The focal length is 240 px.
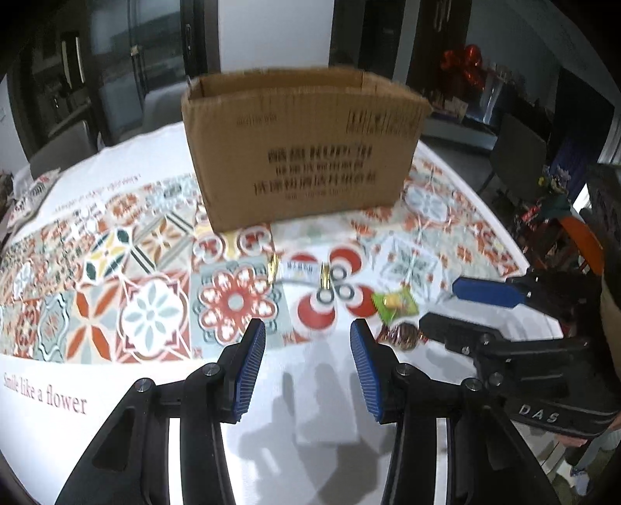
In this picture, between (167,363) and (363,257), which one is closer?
(167,363)

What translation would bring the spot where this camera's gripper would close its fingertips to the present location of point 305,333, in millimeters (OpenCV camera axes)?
(-2, 24, 67)

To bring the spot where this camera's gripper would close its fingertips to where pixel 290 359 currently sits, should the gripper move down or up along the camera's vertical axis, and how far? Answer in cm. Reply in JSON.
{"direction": "down", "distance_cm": 4.3}

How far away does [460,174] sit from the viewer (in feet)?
6.125

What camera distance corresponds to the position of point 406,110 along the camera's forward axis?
0.181 meters

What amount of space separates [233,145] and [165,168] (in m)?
0.268

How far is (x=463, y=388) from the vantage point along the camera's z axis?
0.206 ft

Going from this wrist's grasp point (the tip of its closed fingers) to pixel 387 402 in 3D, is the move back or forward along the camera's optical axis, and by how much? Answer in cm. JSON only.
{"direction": "back", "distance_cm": 6.5}

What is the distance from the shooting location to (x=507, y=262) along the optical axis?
26.1 cm

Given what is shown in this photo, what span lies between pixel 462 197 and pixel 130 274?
503 millimetres

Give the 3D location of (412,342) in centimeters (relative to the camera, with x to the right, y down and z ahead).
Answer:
(9.5, 7.1, 19.2)

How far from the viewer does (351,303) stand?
217 millimetres

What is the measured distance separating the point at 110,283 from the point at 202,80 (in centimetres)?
27.0

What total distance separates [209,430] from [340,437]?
140 mm

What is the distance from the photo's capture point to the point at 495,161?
1064mm

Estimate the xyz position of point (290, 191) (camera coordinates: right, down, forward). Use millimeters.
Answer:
(-17, -74, 236)

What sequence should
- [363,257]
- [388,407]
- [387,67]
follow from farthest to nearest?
1. [387,67]
2. [363,257]
3. [388,407]

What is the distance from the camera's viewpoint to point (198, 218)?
0.273m

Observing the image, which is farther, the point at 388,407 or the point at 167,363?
the point at 167,363

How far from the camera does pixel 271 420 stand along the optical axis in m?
0.153

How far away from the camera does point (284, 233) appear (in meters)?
0.262

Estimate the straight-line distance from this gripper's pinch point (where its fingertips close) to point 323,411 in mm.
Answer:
85

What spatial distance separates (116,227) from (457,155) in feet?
9.819

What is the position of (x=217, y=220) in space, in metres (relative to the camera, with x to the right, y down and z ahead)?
(-0.096, -0.046, 0.238)

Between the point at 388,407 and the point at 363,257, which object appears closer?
the point at 388,407

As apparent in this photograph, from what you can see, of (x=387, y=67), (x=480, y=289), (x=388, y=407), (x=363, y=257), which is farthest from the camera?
(x=387, y=67)

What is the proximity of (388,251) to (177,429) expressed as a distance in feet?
0.891
